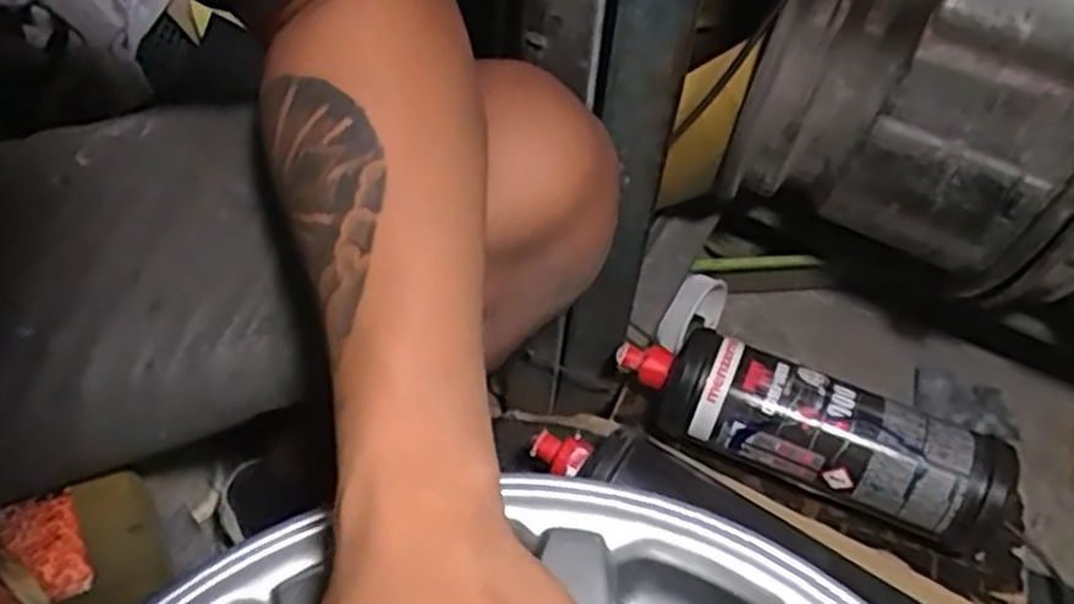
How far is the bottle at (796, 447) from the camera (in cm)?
62.2
